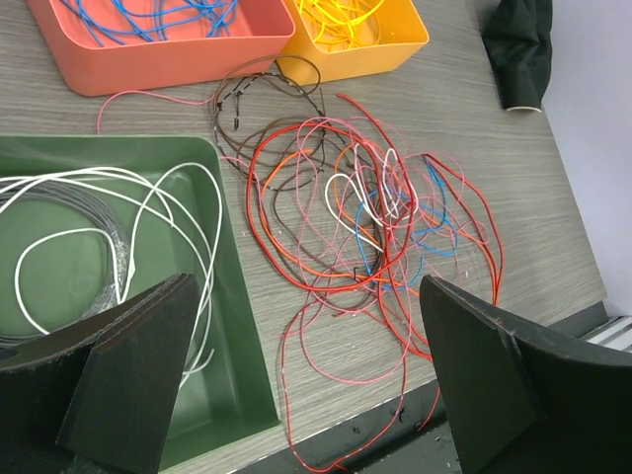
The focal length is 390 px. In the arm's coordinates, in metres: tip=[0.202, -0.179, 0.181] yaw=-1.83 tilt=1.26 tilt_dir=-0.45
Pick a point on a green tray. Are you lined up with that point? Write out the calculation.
Green tray: pixel (238, 337)
Where the gripper would land if lowered straight down: (193, 327)
Error right in the image ≈ 0.026 m
Error up in the image ≈ -0.008 m
Image right, in the arm's axes = (cos(yaw), sin(yaw)) = (cos(-1.83), sin(-1.83)) = (-0.256, -0.967)
Image up, in the arm's axes = (-sin(yaw), cos(yaw)) = (0.967, -0.256)
Move = error right · image right + error up · image up = 0.026 · (-0.256, -0.967) + (-0.008) · (0.967, -0.256) = (-0.014, -0.023) m
Target = tip + move = (0.202, -0.179) + (-0.014, -0.023) = (0.188, -0.202) m
Distance to move = √((-0.014)² + (-0.023)²) = 0.027 m
Lined up (within 0.02 m)? 0.027 ≥ 0.02, so no
